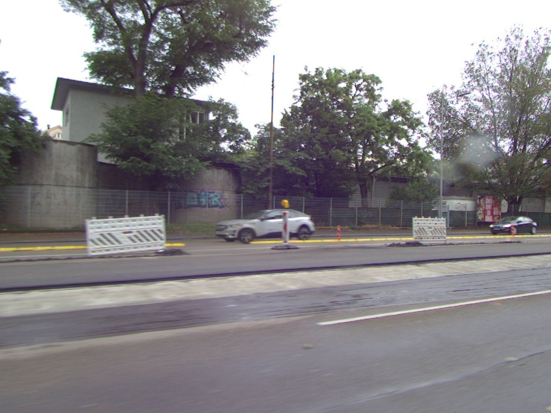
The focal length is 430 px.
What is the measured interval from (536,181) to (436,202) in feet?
36.0

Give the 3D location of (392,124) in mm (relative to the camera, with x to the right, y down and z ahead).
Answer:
(9051, -6141, 33363)

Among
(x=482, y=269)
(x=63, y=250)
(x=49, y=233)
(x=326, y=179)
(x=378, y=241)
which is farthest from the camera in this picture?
(x=326, y=179)

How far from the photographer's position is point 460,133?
4904 cm

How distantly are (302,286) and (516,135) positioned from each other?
41.3 meters

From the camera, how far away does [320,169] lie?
31420 millimetres

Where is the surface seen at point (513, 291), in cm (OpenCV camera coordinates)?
(443, 153, 797)

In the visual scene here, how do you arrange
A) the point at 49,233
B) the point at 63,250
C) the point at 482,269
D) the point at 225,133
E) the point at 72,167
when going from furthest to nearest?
the point at 225,133
the point at 72,167
the point at 49,233
the point at 63,250
the point at 482,269

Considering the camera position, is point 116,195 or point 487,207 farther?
point 487,207

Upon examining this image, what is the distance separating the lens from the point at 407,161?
33878 mm

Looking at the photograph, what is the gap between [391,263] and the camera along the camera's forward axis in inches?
445

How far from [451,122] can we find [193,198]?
32675 millimetres

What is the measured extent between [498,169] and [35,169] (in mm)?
39019

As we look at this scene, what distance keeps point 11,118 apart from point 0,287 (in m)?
18.7

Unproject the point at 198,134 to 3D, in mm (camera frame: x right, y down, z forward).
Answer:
(-5052, -4535, 28191)

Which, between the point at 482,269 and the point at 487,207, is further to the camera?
the point at 487,207

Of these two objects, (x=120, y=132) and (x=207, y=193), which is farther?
(x=207, y=193)

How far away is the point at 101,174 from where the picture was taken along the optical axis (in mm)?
27108

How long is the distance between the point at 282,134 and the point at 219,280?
2626 cm

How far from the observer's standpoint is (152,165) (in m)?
25.7

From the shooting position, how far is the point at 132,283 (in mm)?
7938

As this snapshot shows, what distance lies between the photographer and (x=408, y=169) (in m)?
37.9

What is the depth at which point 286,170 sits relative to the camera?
106 feet
